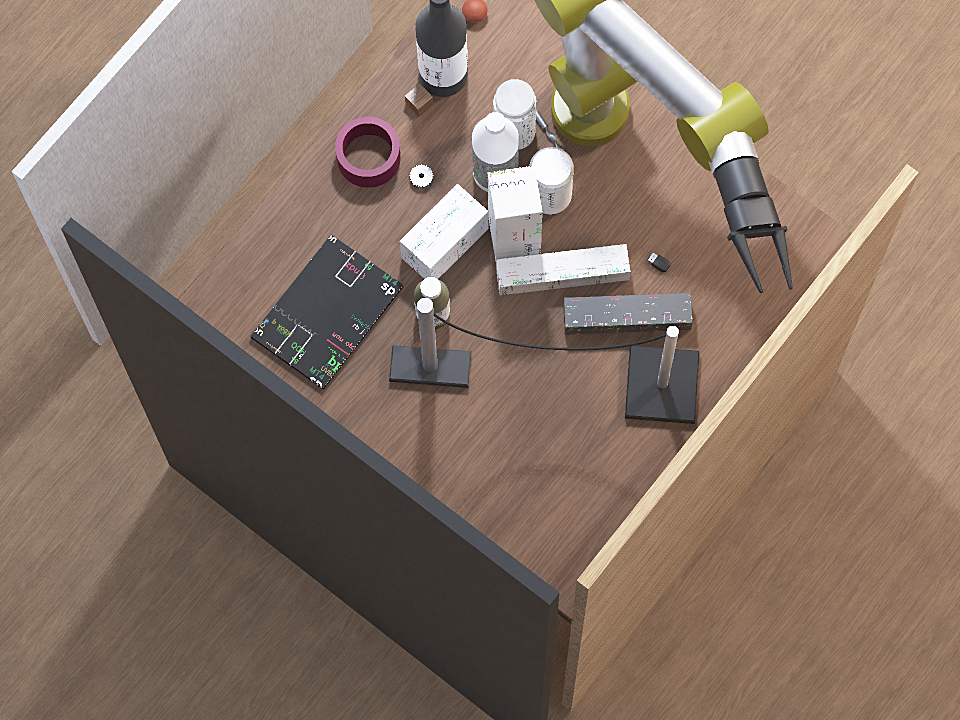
The depth of the bottle seen at (493, 147) is 4.10 meters.
Judging by eye, the gear seen at (421, 181) is 4.25 meters from the camera.
From the lens, point (489, 565) is about 3.54 meters away.
Of point (639, 0) and point (408, 362), the one farther from the camera is point (639, 0).
